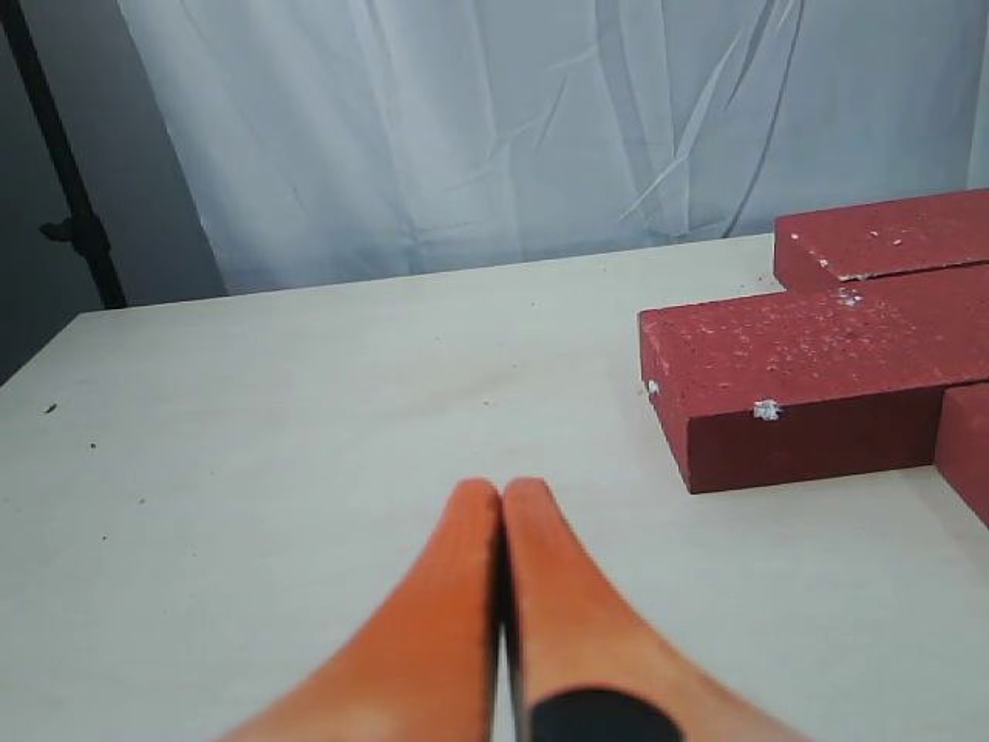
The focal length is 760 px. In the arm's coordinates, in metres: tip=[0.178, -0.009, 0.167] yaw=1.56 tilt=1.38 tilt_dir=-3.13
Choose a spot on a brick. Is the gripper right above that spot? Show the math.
Brick: pixel (859, 359)
Going straight down, the gripper lands: below the picture
Offset right in the picture ≈ 0.178 m
Offset up in the picture ≈ 0.252 m
Picture right, in the arm's axes = (cos(yaw), sin(yaw)) = (cos(1.56), sin(1.56)) = (0.011, 1.000)
Picture up, in the arm's axes = (-sin(yaw), cos(yaw)) = (-1.000, 0.011)
Move = offset right × picture right + offset up × picture up = 0.178 × (0.011, 1.000) + 0.252 × (-1.000, 0.011) = (-0.250, 0.181) m
New position = tip + move = (0.178, -0.009) + (-0.250, 0.181) = (-0.072, 0.172) m
Distance to move = √((-0.250)² + 0.181²) = 0.309 m
Lined up (within 0.02 m)? 0.309 ≥ 0.02, so no
